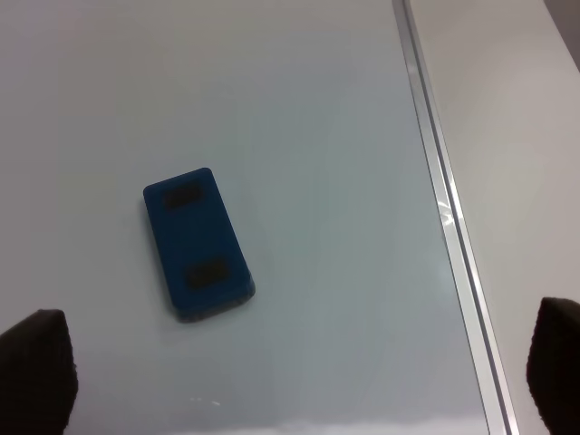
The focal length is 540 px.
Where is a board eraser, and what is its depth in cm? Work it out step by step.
Pixel: (197, 243)
Endpoints: (159, 258), (233, 230)
Apparent size = sqrt((233 - 159)**2 + (258 - 230)**2) = 79 px
Real size ~ 5.5 cm
Depth = focal length * real size / apparent size = 540 * 5.5 / 79 = 37.6 cm
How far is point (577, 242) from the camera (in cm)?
40.0
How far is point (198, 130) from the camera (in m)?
0.49
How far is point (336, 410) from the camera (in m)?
0.34
